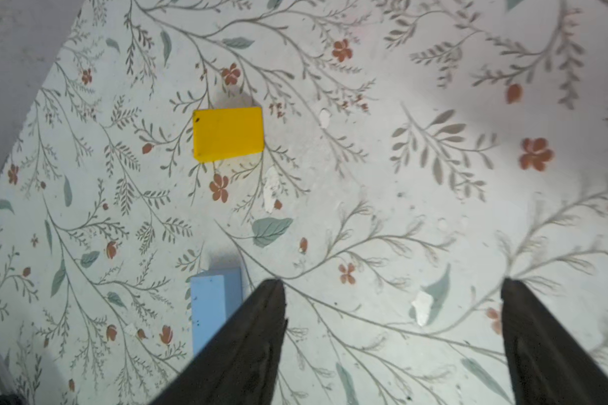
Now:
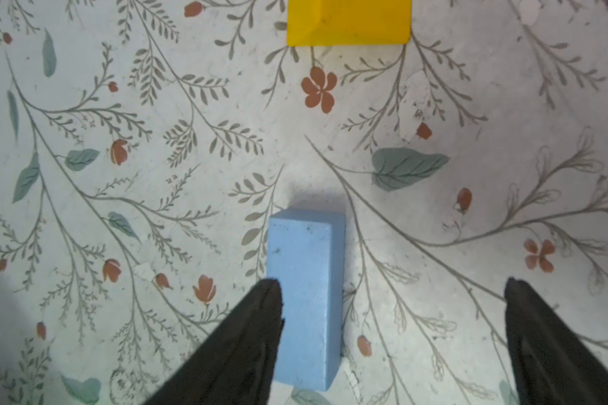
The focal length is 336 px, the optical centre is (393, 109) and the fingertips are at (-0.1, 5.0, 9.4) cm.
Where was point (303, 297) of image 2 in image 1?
[212, 326]
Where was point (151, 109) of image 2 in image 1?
[127, 218]
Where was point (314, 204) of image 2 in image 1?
[223, 264]
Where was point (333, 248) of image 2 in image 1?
[226, 291]
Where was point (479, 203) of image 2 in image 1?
[311, 246]
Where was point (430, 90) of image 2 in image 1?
[278, 177]
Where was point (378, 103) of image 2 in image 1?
[252, 191]
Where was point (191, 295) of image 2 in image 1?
[159, 341]
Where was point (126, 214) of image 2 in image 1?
[118, 291]
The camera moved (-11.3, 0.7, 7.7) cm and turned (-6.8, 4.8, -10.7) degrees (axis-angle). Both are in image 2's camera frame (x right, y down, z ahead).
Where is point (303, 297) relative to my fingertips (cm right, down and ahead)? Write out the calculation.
Match in image 1: (212, 326)
Lens distortion: small
Without the rotation = (212, 326) rotated by (6.8, -4.8, 10.7) degrees = (153, 245)
Shift in x = 153 - 303 = -150 px
Pixels from centre = 153 - 393 = -240 px
Depth = (focal length × move right - pixels from centre × move ahead) / shift = (336 × (-11.3) - (-240) × 7.7) / (-150) = (-3796.8 - (-1848)) / (-150) = -1948.8 / (-150) = 13.0 cm
Right of the camera ≈ -3.5 cm
Down from the camera ≈ 6.8 cm
From the fingertips = (right, down, depth) - fingertips = (-3.5, 6.8, 13.0) - (-0.1, 5.0, 9.4) = (-3.4, 1.8, 3.6) cm
Would the fingertips close on that exact spot? no
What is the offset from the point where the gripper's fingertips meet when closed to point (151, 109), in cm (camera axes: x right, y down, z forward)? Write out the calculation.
Match in image 1: (127, 218)
Lens distortion: small
Without the rotation = (127, 218) rotated by (6.8, -4.8, 10.7) degrees = (72, 126)
Shift in x = 72 - 151 = -79 px
Pixels from centre = 72 - 393 = -321 px
Depth = (focal length × move right - pixels from centre × move ahead) / shift = (336 × (-11.3) - (-321) × 7.7) / (-79) = (-3796.8 - (-2471.7)) / (-79) = -1325.1 / (-79) = 16.8 cm
Right of the camera = (x - centre x) × depth / focal length = (151 - 393) × 16.8 / 336 = -12.1 cm
Down from the camera = (y - centre y) × depth / focal length = (109 - 109) × 16.8 / 336 = 0.0 cm
From the fingertips = (right, down, depth) - fingertips = (-12.1, 0.0, 16.8) - (-0.1, 5.0, 9.4) = (-12.0, -5.0, 7.4) cm
Would the fingertips close on that exact spot? no
